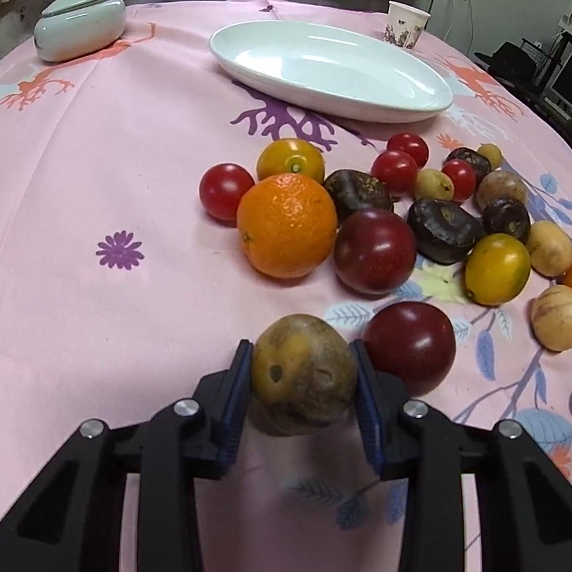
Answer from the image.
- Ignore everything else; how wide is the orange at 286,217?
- Roughly 0.042 m.
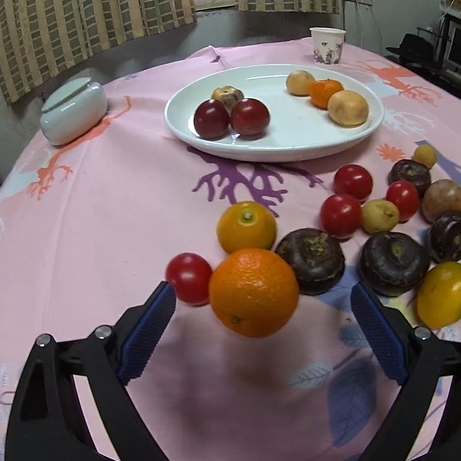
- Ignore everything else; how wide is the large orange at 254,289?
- Roughly 0.042 m.
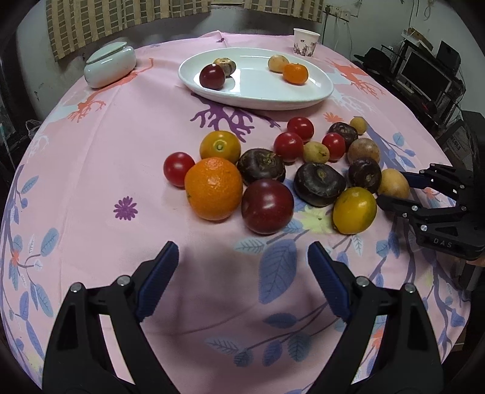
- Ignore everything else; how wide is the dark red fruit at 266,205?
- Roughly 0.037 m.
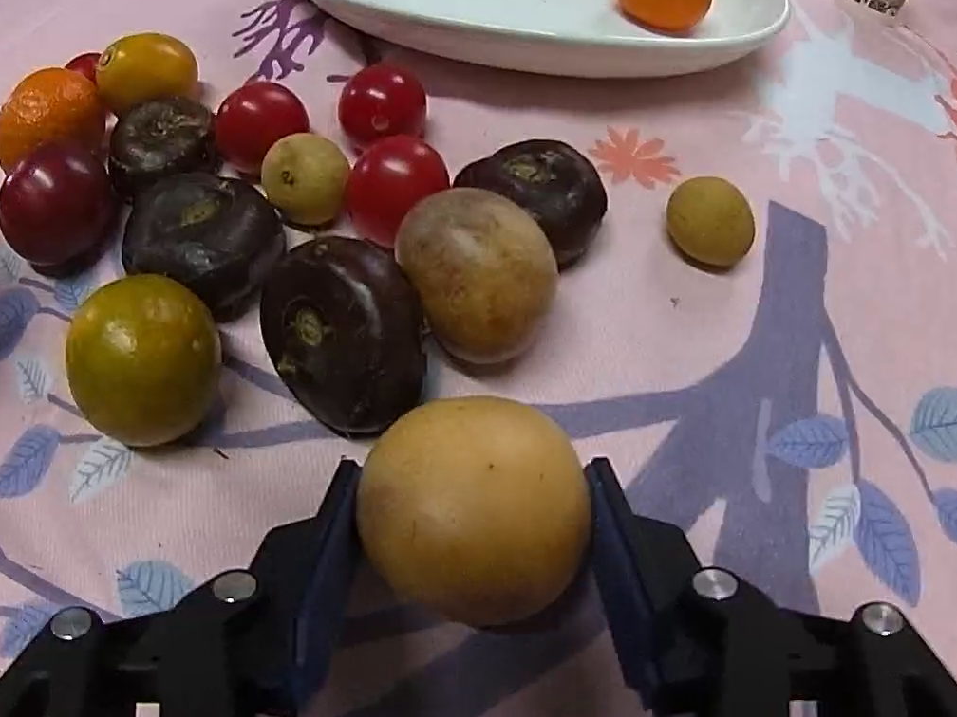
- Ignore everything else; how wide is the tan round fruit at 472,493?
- Roughly 0.043 m.
